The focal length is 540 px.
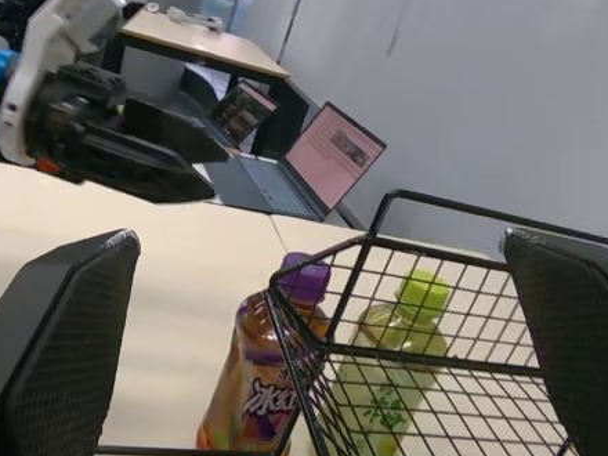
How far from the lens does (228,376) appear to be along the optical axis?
0.302 metres

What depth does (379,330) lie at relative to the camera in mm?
314

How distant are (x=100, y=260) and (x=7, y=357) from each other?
2.2 centimetres

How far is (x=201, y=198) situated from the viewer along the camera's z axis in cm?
28.7

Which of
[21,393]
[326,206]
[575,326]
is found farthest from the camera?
[326,206]

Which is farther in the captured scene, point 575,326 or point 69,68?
point 69,68

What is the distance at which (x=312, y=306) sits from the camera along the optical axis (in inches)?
11.39

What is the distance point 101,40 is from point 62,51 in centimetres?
2.2

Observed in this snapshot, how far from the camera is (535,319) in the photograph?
95 mm

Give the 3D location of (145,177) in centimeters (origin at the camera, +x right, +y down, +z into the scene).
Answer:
(-8.1, -2.6, 27.4)

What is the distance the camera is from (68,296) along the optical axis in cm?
7.0

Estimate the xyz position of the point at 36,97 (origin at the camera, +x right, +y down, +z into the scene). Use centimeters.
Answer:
(-14.3, -7.0, 27.8)

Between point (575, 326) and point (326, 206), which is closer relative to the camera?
point (575, 326)

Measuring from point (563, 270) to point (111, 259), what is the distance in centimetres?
7.1

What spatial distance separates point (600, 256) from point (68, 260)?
0.253 feet

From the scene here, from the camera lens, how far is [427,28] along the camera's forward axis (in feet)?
3.696

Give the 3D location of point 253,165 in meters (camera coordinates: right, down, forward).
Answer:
(-0.116, -0.145, 1.240)

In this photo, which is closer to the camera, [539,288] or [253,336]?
[539,288]

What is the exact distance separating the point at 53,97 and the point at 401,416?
10.41 inches

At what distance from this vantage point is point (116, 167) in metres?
0.274

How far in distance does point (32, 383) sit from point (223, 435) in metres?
0.259

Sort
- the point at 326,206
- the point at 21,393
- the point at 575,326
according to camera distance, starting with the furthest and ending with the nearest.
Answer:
the point at 326,206, the point at 575,326, the point at 21,393

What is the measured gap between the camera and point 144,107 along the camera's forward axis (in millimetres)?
313
